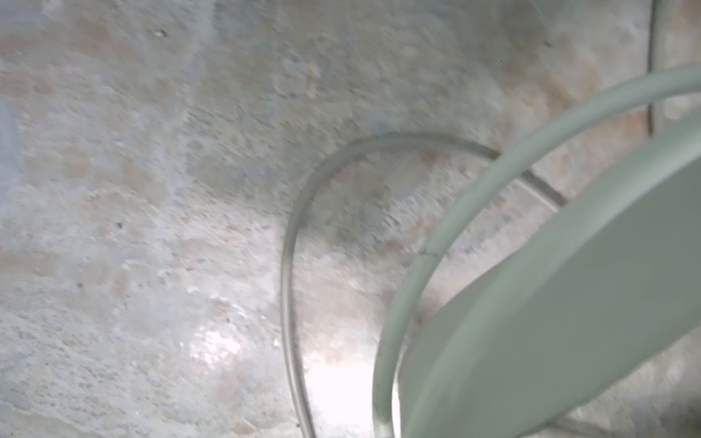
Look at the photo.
Question: Could you estimate how far the surface at (105, 253) is from the camera?
Answer: roughly 13.6 centimeters

Question: How much distance separates the camera from the surface at (71, 22)?
Answer: roughly 12.3 centimeters

Question: Where along the depth axis is the surface at (633, 29), counting from the camera?
Answer: roughly 11.3 centimeters

